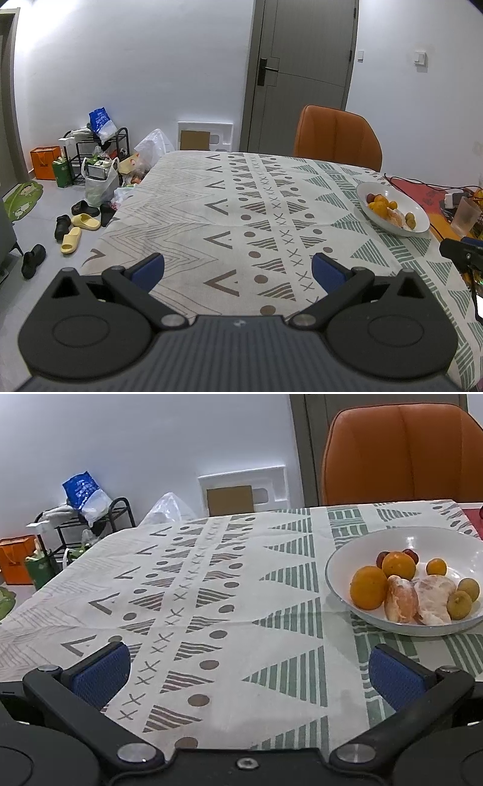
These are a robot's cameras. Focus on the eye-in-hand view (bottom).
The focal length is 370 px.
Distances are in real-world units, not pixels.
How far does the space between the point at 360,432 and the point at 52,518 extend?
74.33 inches

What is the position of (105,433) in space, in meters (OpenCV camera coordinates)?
(-0.782, -0.877, 1.892)

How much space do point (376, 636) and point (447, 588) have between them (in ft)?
0.317

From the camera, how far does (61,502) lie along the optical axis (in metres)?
2.182

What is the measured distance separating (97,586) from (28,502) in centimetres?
219.5

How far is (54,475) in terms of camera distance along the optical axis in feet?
6.860

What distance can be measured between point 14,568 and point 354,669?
273.3 cm

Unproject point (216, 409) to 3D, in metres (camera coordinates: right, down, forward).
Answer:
(-0.127, -0.901, 1.719)

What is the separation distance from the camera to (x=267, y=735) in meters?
0.269

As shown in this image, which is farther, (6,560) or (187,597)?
(6,560)

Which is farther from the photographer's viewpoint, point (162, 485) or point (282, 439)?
point (162, 485)

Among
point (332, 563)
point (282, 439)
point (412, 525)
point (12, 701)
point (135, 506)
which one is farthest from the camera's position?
point (135, 506)

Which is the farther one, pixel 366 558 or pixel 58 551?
pixel 58 551

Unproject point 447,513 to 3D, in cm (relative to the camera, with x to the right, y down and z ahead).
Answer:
(32.9, -11.7, 52.2)

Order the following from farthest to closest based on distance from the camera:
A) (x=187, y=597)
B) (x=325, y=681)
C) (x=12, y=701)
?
(x=187, y=597) → (x=325, y=681) → (x=12, y=701)

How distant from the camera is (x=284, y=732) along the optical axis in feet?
0.879

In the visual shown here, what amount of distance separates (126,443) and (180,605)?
1762mm

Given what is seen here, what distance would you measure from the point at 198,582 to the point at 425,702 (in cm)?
42.3

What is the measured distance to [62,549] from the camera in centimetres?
231.3

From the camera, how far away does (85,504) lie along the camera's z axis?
193.7 cm

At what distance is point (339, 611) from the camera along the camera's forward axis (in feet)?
1.252

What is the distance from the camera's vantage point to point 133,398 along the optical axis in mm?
1757

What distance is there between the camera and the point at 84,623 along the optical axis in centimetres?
45.5
